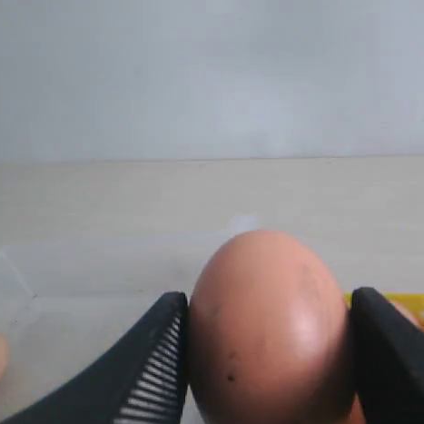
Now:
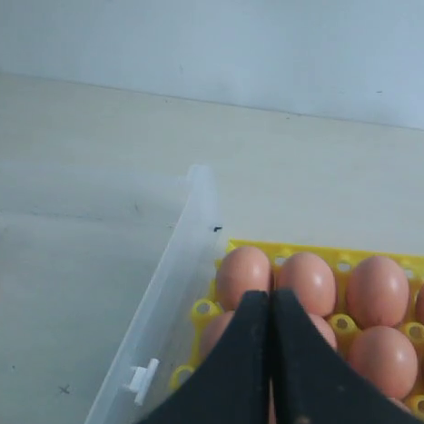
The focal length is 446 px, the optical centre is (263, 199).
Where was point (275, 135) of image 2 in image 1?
[319, 181]
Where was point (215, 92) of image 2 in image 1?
[250, 147]
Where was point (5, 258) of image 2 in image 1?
[44, 345]
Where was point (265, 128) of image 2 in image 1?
[307, 176]
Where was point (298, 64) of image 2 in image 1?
[333, 104]
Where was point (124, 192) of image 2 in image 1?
[164, 258]
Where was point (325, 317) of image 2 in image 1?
hidden
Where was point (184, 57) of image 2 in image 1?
[216, 116]
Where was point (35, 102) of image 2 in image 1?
[74, 182]
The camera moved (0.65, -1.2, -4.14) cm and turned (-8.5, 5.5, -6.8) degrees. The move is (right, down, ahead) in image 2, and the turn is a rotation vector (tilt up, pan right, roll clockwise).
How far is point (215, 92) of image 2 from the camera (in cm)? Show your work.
Same point in image 1: (250, 147)
Lens distortion: small
With the camera's turn undone = (250, 147) rotated by (8.5, -5.5, 6.8) degrees = (216, 74)
Disparity in y = 74 - 92 = -18 px
Pixels from centre = 74 - 199 = -125 px
Depth = (focal length * move down - pixels from centre * move ahead) / disparity = (446 * (-1.2) - (-125) * (-4.14)) / (-18) = (-535.2 - 517.5) / (-18) = -1052.7 / (-18) = 58.5 cm
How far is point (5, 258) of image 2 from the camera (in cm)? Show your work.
Same point in image 1: (44, 345)
Lens distortion: small
With the camera's turn undone = (44, 345) rotated by (8.5, -5.5, 6.8) degrees = (-16, 251)
Disparity in x = -16 - 5 = -21 px
Pixels from centre = -16 - 263 = -279 px
Depth = (focal length * move right - pixels from centre * move ahead) / disparity = (446 * 0.65 - (-279) * (-4.14)) / (-21) = (289.9 - 1155.06) / (-21) = -865.16 / (-21) = 41.2 cm
